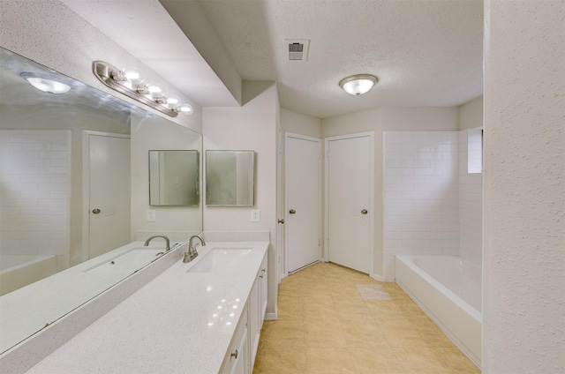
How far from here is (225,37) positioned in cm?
159

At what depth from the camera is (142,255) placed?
1.32 m

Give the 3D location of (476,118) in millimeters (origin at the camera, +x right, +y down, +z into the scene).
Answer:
(2355, -831, 2758)

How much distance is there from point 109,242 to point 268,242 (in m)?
1.28

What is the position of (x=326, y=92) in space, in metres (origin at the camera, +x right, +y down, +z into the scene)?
(0.49, -1.07, 2.56)

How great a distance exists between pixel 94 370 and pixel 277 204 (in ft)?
5.76

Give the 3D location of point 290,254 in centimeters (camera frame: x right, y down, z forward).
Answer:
(12, 96, 322)

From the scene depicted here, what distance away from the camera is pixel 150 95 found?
137cm

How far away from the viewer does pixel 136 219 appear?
1.29 meters

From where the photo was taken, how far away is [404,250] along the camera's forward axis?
305cm

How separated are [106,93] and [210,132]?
1.10m

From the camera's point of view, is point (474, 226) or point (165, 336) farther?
point (474, 226)

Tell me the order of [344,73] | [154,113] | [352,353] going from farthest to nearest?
1. [344,73]
2. [352,353]
3. [154,113]

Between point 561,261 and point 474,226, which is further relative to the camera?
point 474,226

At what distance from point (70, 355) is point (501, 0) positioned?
5.06 ft

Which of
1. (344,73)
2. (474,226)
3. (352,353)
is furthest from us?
(474,226)

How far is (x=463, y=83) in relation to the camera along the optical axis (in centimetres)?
235

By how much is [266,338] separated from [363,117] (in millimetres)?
2916

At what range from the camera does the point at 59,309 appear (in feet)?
2.72

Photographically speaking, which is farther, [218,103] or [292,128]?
[292,128]

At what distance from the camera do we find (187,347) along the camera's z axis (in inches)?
31.6

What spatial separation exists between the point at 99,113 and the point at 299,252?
9.43ft

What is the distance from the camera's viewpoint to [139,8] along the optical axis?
2.99 ft
